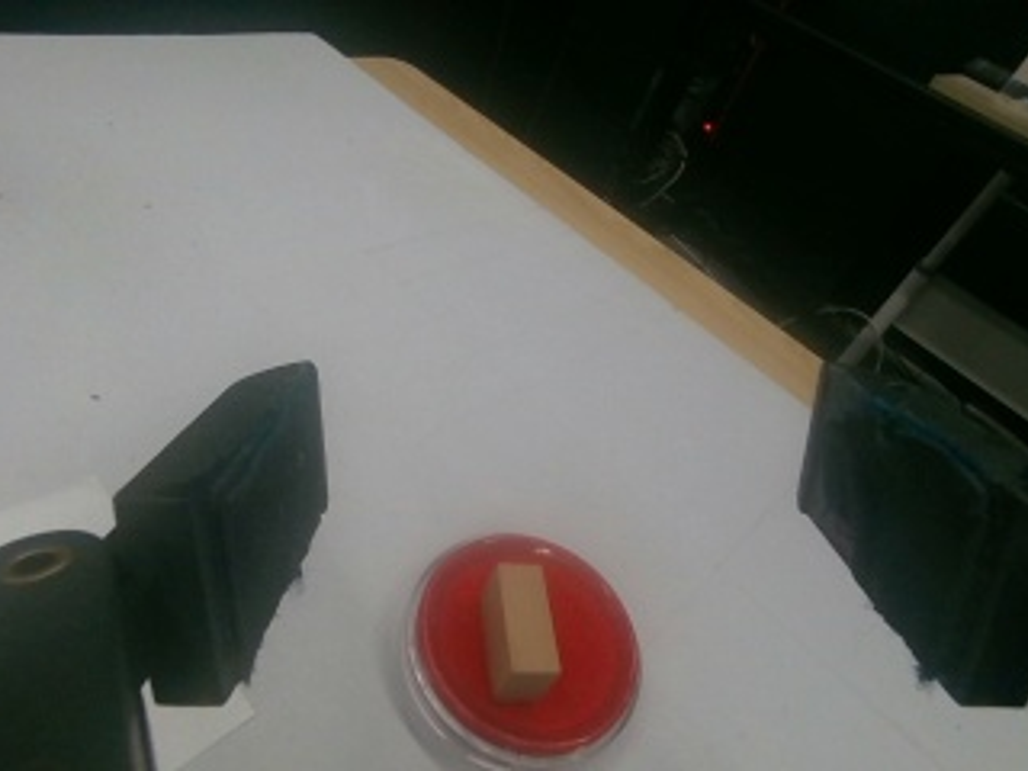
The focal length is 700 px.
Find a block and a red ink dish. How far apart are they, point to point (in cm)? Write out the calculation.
Block: at (518, 615), depth ≈ 20.5 cm
Red ink dish: at (541, 734), depth ≈ 20.5 cm
Gap in the image plane ≈ 3.6 cm
Depth gap = 20.5 - 20.5 = 0.0 cm
Total distance = √(gap in the image plane² + depth gap²) = √(3.6² + 0.0²) = 3.6 cm
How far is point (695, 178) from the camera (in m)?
1.894
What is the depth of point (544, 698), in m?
0.214
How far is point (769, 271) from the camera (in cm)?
178.2
